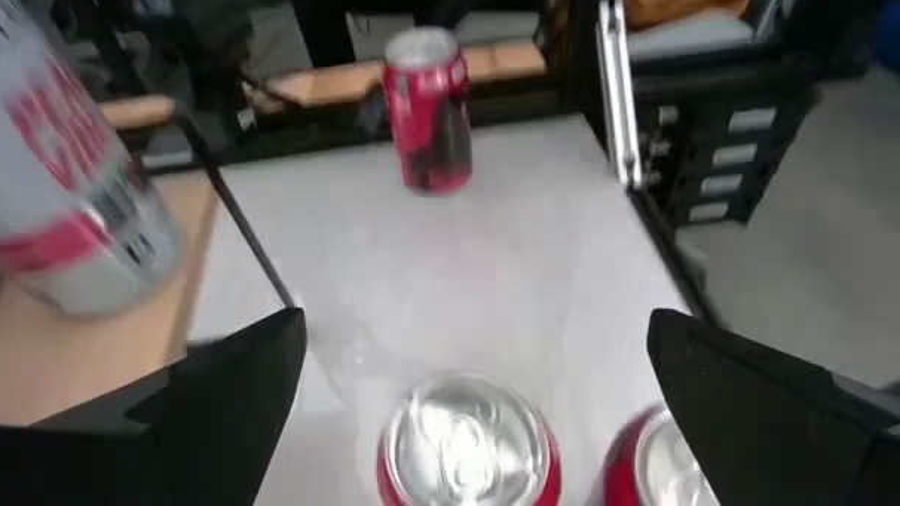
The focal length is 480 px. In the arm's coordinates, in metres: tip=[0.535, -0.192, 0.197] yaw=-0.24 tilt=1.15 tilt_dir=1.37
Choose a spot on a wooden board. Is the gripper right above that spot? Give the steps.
Wooden board: at (36, 359)
Going straight down, the gripper lands at: (479, 447)
Offset right in the image ≈ -0.155 m
Offset up in the image ≈ 0.029 m
Image right, in the arm's axes = (cos(yaw), sin(yaw)) = (cos(-0.24), sin(-0.24)) = (0.971, -0.238)
Image up, in the arm's axes = (-sin(yaw), cos(yaw)) = (0.238, 0.971)
Move = offset right · image right + offset up · image up = -0.155 · (0.971, -0.238) + 0.029 · (0.238, 0.971) = (-0.144, 0.065) m
Target = tip + move = (0.535, -0.192) + (-0.144, 0.065) = (0.391, -0.127) m
Distance to move = √((-0.144)² + 0.065²) = 0.158 m
Lined up (within 0.02 m)? 0.158 ≥ 0.02, so no
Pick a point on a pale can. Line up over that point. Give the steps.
Pale can: at (60, 211)
Going straight down, the gripper lands at: (479, 447)
Offset right in the image ≈ -0.124 m
Offset up in the image ≈ 0.048 m
Image right, in the arm's axes = (cos(yaw), sin(yaw)) = (cos(-0.24), sin(-0.24)) = (0.971, -0.238)
Image up, in the arm's axes = (-sin(yaw), cos(yaw)) = (0.238, 0.971)
Move = offset right · image right + offset up · image up = -0.124 · (0.971, -0.238) + 0.048 · (0.238, 0.971) = (-0.109, 0.076) m
Target = tip + move = (0.535, -0.192) + (-0.109, 0.076) = (0.426, -0.116) m
Distance to move = √((-0.109)² + 0.076²) = 0.133 m
Lined up already (within 0.02 m)? 0.133 ≥ 0.02, so no
